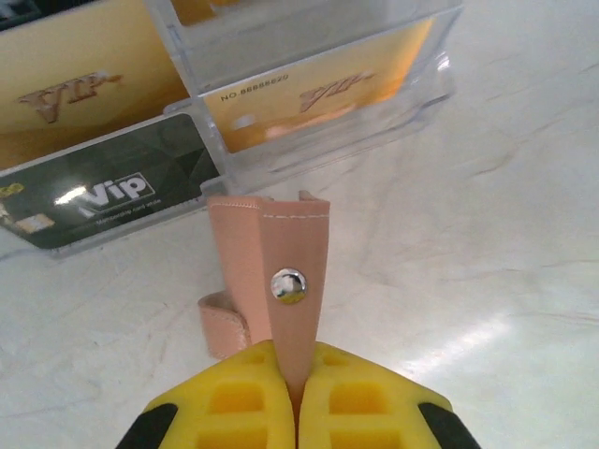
What depth does the camera see pixel (62,241) at?
=> The camera is 15.9 cm from pixel (62,241).
Depth to pixel (564,401), please.
=> Approximately 18.7 cm.
Compute the norm of the vector from pixel (545,288) to pixel (375,389).
=> approx 16.3 cm
Depth reading at pixel (341,234)?
=> About 18.0 cm from the camera.
